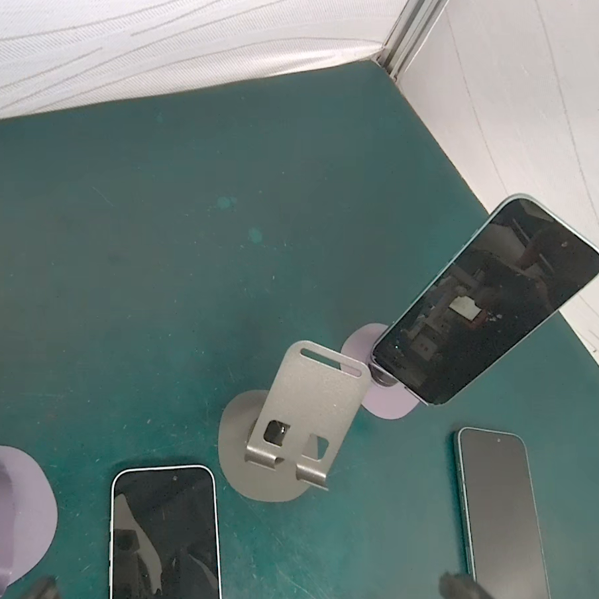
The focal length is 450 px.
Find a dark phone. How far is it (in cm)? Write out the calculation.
Pixel: (525, 263)
Endpoints: (445, 270), (521, 339)
Apparent size = √((521 - 445)² + (339 - 270)²) = 103 px
Physical size ≈ 6.7 cm
Distance = focal length · physical size / apparent size = 450 · 6.7 / 103 = 29.3 cm
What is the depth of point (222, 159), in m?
0.45
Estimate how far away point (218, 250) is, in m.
0.41
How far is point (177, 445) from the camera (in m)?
0.33
